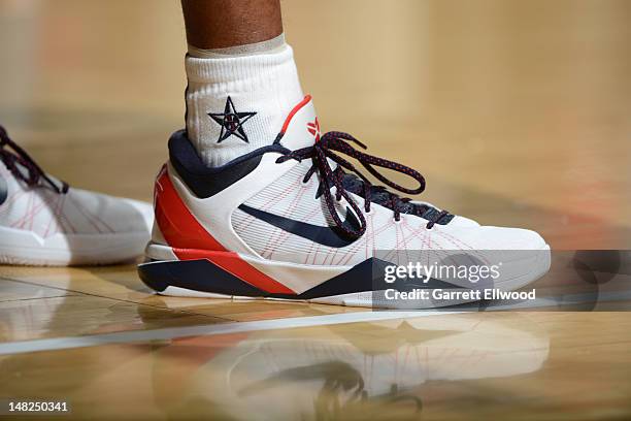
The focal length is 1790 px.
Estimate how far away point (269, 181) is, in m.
1.406
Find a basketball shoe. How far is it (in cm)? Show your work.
Position in the image: (309, 223)
Opposite edges: (155, 207), (548, 248)
Size in the image = √((548 − 155)² + (248 − 207)²) = 395 px
Real size ≈ 31.1 cm
Distance from the camera = focal length × real size / size in the image = 1790 × 31.1 / 395 = 140.9 cm
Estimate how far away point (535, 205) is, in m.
1.811
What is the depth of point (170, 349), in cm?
125.5
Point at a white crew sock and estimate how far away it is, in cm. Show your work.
Position in the image: (246, 95)
Opposite edges: (195, 147), (288, 45)
Size in the image = √((288 − 195)² + (147 − 45)²) = 138 px
Real size ≈ 10.8 cm
Distance from the camera = focal length × real size / size in the image = 1790 × 10.8 / 138 = 140.1 cm
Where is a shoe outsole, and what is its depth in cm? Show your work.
Position in the image: (355, 279)
Opposite edges: (141, 279), (540, 276)
Size in the image = √((540 − 141)² + (279 − 276)²) = 399 px
Real size ≈ 31.7 cm
Distance from the camera = focal length × real size / size in the image = 1790 × 31.7 / 399 = 142.2 cm
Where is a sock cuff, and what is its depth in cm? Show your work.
Position in the image: (240, 67)
Opposite edges: (187, 72), (293, 62)
Size in the image = √((293 − 187)² + (72 − 62)²) = 106 px
Real size ≈ 8.4 cm
Distance from the camera = focal length × real size / size in the image = 1790 × 8.4 / 106 = 141.8 cm
